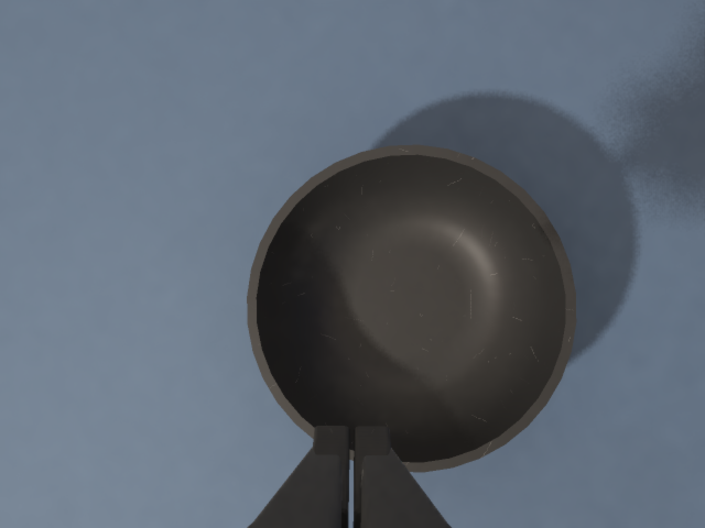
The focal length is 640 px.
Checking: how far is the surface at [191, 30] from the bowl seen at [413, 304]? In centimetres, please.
approx. 12.6cm
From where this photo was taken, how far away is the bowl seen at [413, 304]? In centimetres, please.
approx. 22.1cm
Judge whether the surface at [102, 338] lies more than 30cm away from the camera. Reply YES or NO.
NO
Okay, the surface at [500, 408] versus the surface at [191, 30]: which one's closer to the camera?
the surface at [500, 408]
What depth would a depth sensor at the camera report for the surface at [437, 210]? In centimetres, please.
approx. 21.5cm
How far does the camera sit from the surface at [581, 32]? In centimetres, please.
approx. 21.6cm
